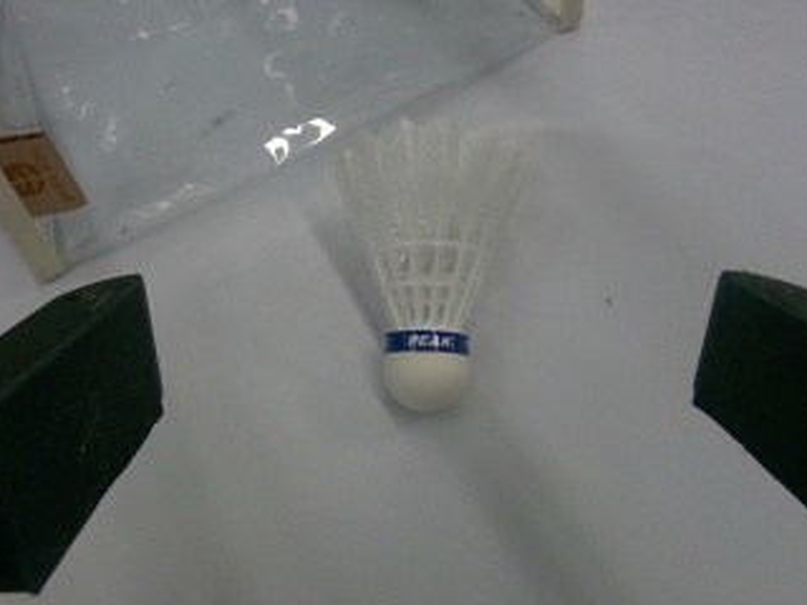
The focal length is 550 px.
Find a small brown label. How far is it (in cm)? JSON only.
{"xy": [26, 157], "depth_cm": 16.7}
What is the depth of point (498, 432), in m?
0.170
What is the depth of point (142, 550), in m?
0.161
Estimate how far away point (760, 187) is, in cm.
20.2
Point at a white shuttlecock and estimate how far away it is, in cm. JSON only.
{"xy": [429, 180], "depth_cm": 15.5}
